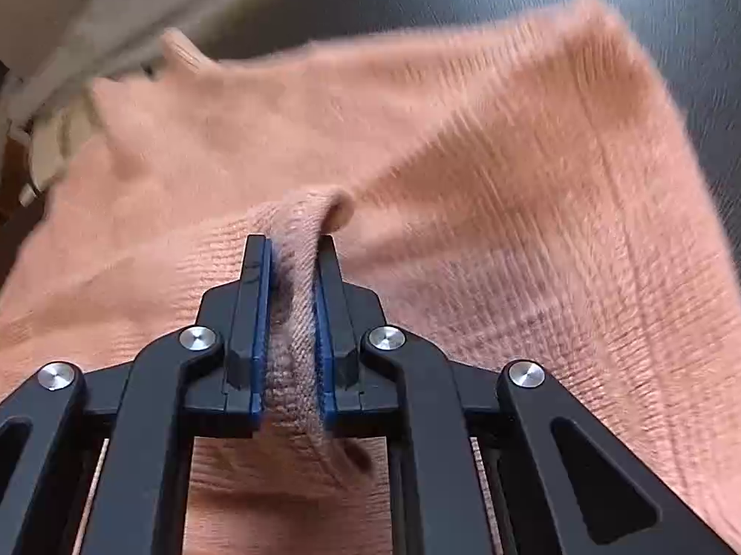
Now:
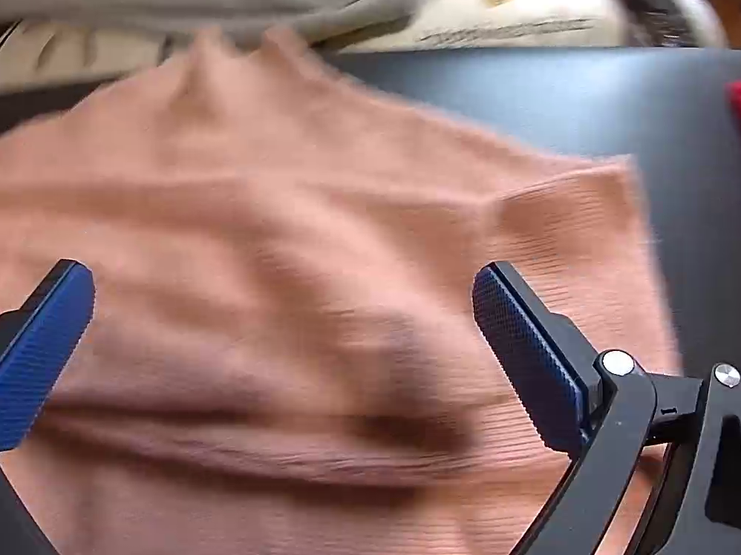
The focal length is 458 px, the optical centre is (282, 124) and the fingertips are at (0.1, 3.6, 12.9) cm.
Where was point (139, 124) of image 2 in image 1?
[96, 200]
